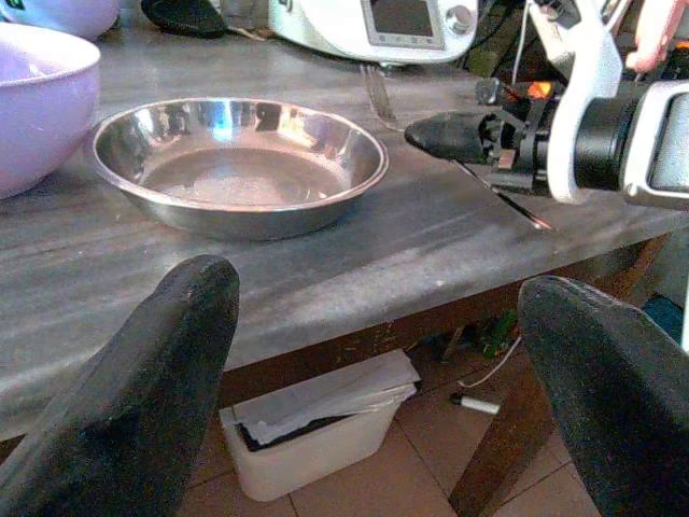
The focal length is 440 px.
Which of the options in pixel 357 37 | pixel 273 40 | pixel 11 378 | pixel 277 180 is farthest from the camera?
pixel 273 40

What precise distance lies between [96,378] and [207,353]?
22 mm

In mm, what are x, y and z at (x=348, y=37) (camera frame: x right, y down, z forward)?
(-1, -270, 531)

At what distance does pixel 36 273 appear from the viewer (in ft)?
0.595

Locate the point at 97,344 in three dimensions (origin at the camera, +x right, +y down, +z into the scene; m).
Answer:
(-0.091, 0.031, 0.156)

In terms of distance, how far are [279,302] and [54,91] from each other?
12.7 cm

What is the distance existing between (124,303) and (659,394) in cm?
17.5

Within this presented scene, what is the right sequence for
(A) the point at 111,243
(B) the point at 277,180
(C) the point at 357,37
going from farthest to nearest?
(C) the point at 357,37
(B) the point at 277,180
(A) the point at 111,243

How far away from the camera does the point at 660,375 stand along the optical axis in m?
0.064

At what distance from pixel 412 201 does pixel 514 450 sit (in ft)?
1.718

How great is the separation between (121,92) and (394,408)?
0.648 m

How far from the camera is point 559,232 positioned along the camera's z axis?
0.263m

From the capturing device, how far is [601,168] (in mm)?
204

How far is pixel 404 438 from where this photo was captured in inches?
37.12

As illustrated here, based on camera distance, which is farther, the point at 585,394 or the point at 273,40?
the point at 273,40

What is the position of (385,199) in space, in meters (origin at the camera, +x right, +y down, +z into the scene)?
(0.023, -0.036, 0.272)

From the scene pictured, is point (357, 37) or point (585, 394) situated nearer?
point (585, 394)

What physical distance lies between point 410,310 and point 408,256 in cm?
3.4

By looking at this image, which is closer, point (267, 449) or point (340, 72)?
point (340, 72)

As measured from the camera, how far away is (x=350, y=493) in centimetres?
83.6

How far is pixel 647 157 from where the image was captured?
7.35 inches

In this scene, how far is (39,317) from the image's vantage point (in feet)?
0.534

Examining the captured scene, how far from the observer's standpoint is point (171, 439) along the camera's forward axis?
6.7 centimetres
